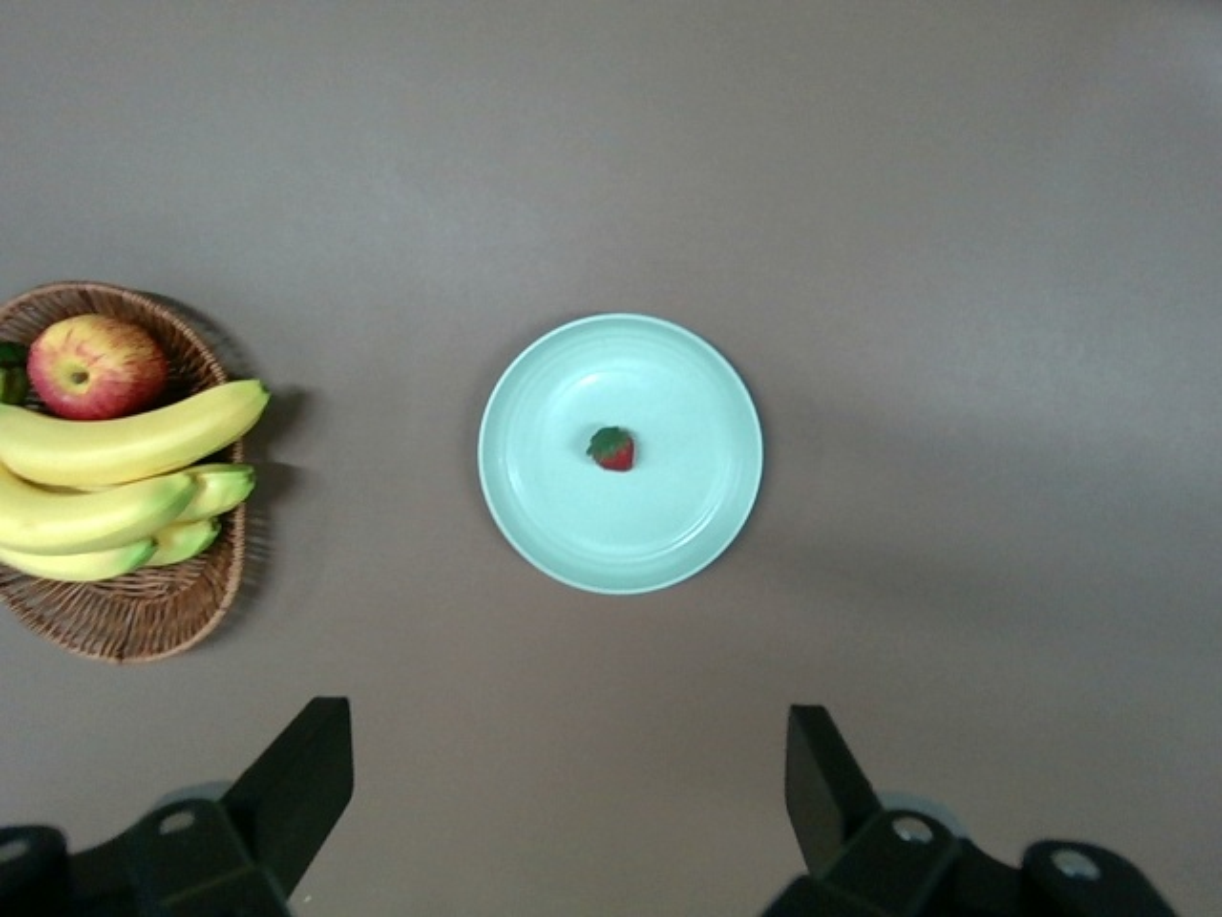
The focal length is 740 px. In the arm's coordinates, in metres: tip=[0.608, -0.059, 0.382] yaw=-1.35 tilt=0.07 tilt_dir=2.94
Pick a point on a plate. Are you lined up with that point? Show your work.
Plate: at (638, 530)
Going straight down, the gripper lands at: (618, 473)
Offset right in the picture ≈ 0.014 m
Offset up in the picture ≈ -0.042 m
Picture right, in the arm's axes = (cos(yaw), sin(yaw)) = (cos(-1.35), sin(-1.35)) = (0.219, -0.976)
Picture up, in the arm's axes = (-sin(yaw), cos(yaw)) = (0.976, 0.219)
Move = offset right × picture right + offset up × picture up = 0.014 × (0.219, -0.976) + (-0.042) × (0.976, 0.219) = (-0.038, -0.023) m
New position = tip + move = (0.608, -0.059) + (-0.038, -0.023) = (0.570, -0.082) m
Length of the move = √((-0.038)² + (-0.023)²) = 0.044 m
Lined up (within 0.02 m)? 0.044 ≥ 0.02, so no
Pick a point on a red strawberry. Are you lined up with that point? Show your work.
Red strawberry: at (613, 447)
Going straight down, the gripper lands at: (618, 473)
Offset right in the picture ≈ -0.002 m
Offset up in the picture ≈ 0.022 m
Picture right, in the arm's axes = (cos(yaw), sin(yaw)) = (cos(-1.35), sin(-1.35)) = (0.219, -0.976)
Picture up, in the arm's axes = (-sin(yaw), cos(yaw)) = (0.976, 0.219)
Move = offset right × picture right + offset up × picture up = -0.002 × (0.219, -0.976) + 0.022 × (0.976, 0.219) = (0.021, 0.007) m
New position = tip + move = (0.608, -0.059) + (0.021, 0.007) = (0.629, -0.052) m
Length of the move = √(0.021² + 0.007²) = 0.022 m
Lined up (within 0.02 m)? 0.022 ≥ 0.02, so no
